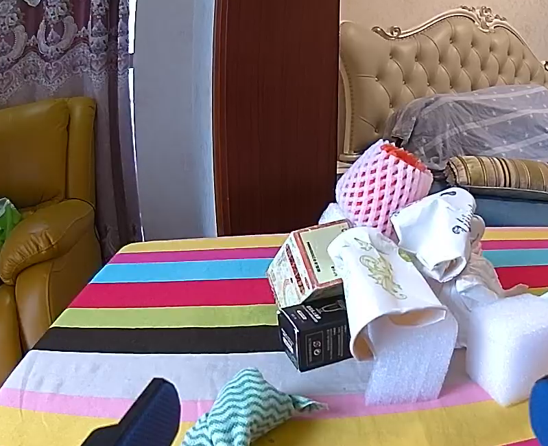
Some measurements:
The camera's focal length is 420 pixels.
Query: Estimate how far from the lens the yellow armchair at (x=55, y=242) is. Answer in a sentence.
Result: The yellow armchair at (x=55, y=242) has a depth from the camera of 1.022 m.
Query: Work out how far the black box at (x=312, y=332) is from the camera's viewpoint. Answer in a sentence.
Result: The distance from the camera to the black box at (x=312, y=332) is 0.307 m.
Query: Work out which of the green-and-white wavy cloth at (x=237, y=422) and the small carton at (x=304, y=264) is closer to the camera. Answer in a sentence.
Result: Of the green-and-white wavy cloth at (x=237, y=422) and the small carton at (x=304, y=264), nearest the camera position is the green-and-white wavy cloth.
Query: distance camera the spot at (x=377, y=14)
Answer in a sentence.
Result: The distance from the camera to the spot at (x=377, y=14) is 2.135 m.
Query: whether the spot at (x=257, y=260) is farther from the viewer than the spot at (x=236, y=34)
Result: no
